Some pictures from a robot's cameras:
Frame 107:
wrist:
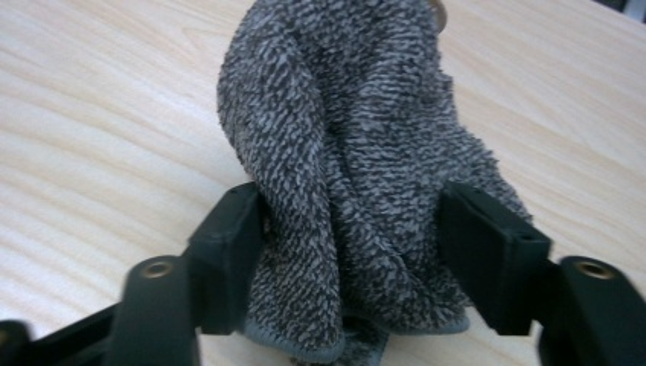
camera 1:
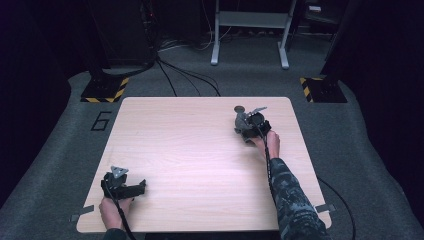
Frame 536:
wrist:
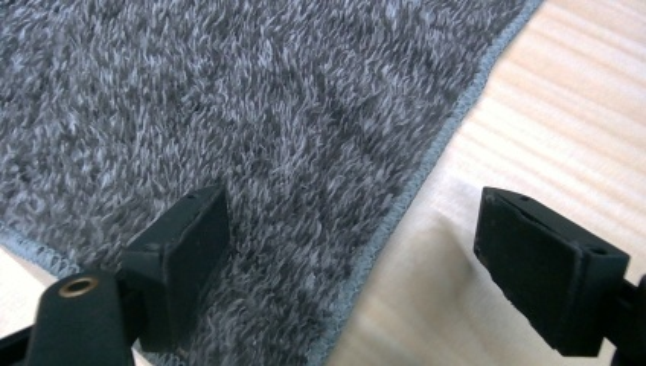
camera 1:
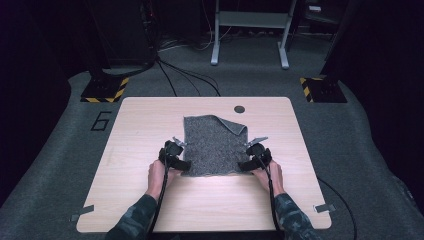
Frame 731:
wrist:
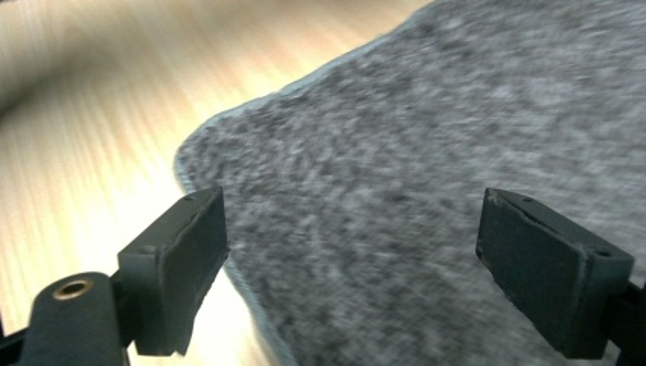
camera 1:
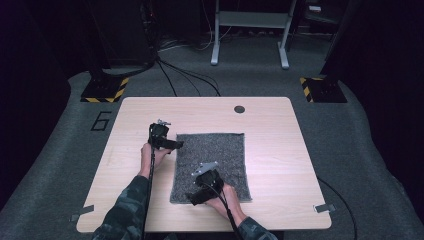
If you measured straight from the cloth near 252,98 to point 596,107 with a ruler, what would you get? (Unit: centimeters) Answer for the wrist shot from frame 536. 12.9 centimeters.
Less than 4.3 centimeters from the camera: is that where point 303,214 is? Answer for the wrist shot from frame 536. No.
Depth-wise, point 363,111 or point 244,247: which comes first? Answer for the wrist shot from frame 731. Point 244,247.
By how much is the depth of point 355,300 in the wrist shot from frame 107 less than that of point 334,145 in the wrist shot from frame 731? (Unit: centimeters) 3.7 centimeters.
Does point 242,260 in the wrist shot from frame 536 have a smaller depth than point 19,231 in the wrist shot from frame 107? Yes.
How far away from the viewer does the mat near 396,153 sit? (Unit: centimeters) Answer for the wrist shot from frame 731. 14.6 centimeters.
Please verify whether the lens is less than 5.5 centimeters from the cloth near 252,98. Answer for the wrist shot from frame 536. No.
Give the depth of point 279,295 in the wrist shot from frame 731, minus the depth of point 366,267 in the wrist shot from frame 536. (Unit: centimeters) 3.1 centimeters.
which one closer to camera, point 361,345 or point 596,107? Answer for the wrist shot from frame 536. Point 361,345.
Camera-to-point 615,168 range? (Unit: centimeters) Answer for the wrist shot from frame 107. 17.7 centimeters.
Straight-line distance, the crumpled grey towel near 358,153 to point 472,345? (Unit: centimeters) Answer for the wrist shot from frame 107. 9.5 centimeters.
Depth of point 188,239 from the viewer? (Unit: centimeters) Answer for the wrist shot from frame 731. 7.2 centimeters.
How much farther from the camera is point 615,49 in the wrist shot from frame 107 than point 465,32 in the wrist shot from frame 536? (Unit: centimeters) 9.2 centimeters.
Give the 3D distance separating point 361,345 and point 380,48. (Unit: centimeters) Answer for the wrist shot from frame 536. 9.4 centimeters.
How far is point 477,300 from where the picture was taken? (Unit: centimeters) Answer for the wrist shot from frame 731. 11.8 centimeters.
